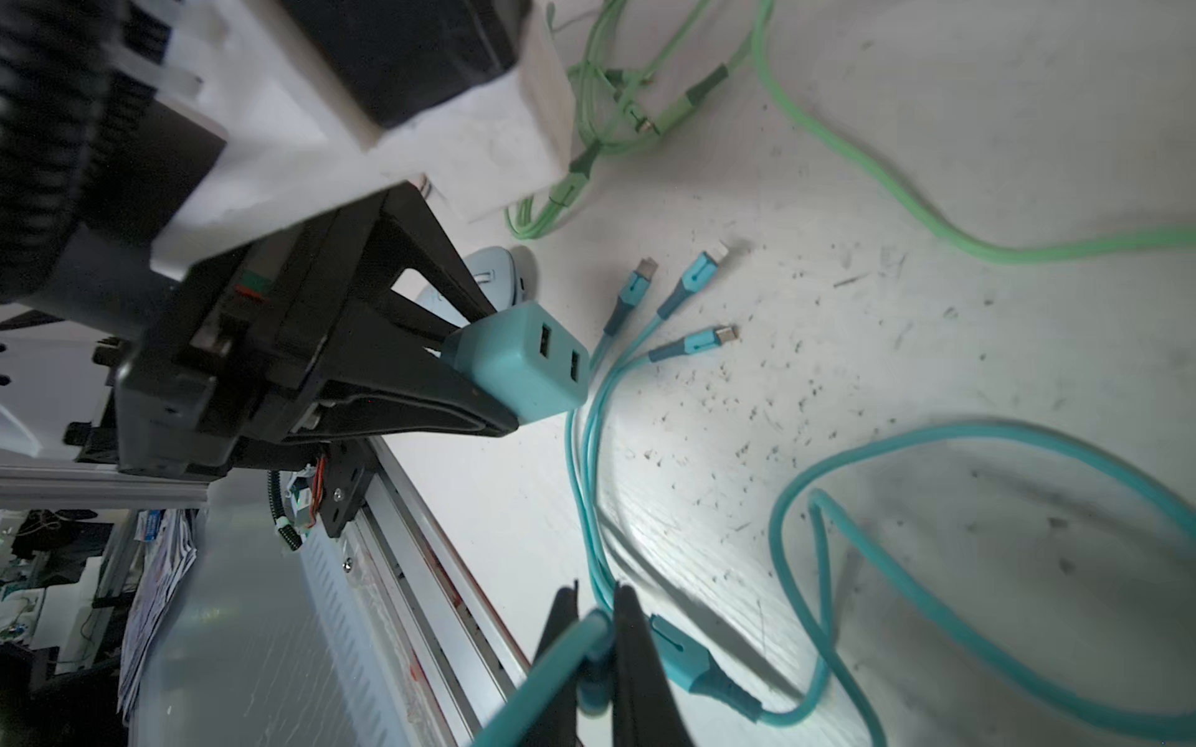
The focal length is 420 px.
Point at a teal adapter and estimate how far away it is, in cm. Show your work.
Position in the image: (517, 353)
Opposite edges: (477, 321), (581, 405)
Span in pixels = √((581 − 477)² + (405 − 321)²) = 134 px
Real span ≈ 4.8 cm
Depth = focal length × real span ÷ span in pixels = 420 × 4.8 ÷ 134 = 15.0 cm
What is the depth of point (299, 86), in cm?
6.6
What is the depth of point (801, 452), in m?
0.153
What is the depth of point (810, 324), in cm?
16.1
